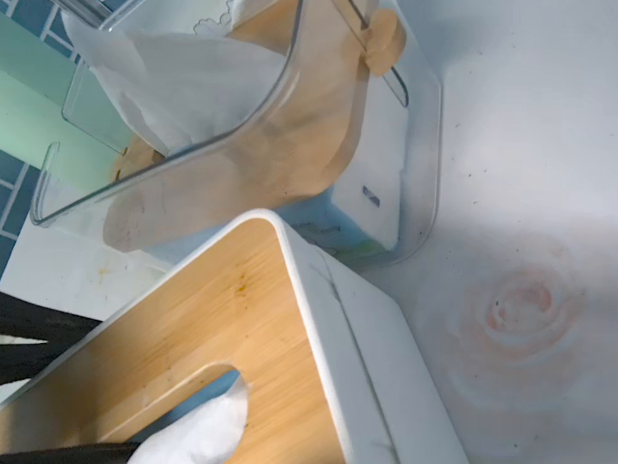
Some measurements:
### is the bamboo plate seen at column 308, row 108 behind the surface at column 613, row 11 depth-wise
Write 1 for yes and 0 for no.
0

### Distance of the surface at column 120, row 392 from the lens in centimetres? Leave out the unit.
15.7

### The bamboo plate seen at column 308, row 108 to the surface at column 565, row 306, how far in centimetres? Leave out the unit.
12.3

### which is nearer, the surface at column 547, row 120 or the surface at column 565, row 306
surface at column 565, row 306

